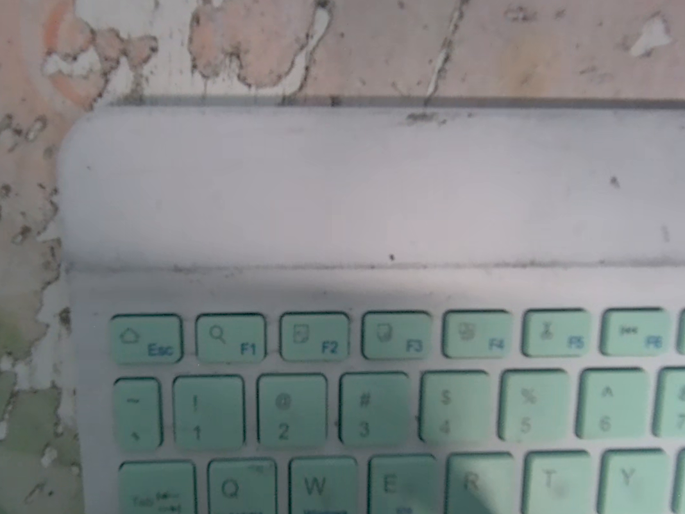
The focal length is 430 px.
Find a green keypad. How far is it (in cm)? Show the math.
Position in the image: (289, 395)
Edge pixels: (258, 412), (326, 410)
Span in pixels = sqrt((326 - 258)^2 + (412 - 410)^2) = 68 px
Physical span ≈ 1.3 cm
Distance = focal length * physical span / span in pixels = 430 * 1.3 / 68 = 8.2 cm
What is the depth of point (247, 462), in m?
0.085
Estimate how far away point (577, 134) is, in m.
0.083
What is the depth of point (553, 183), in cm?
8.3
